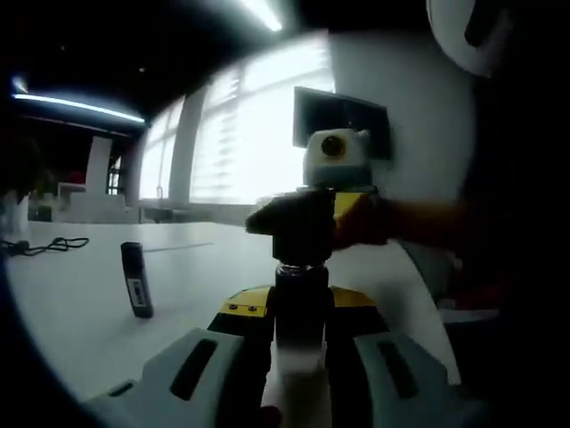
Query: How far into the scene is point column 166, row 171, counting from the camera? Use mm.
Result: Approximately 2573 millimetres.
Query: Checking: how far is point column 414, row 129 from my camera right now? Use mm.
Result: Somewhere near 978 millimetres.
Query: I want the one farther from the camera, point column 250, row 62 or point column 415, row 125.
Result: Point column 250, row 62, I'd say.
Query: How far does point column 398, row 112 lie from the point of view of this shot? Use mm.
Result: 1031 millimetres or so.
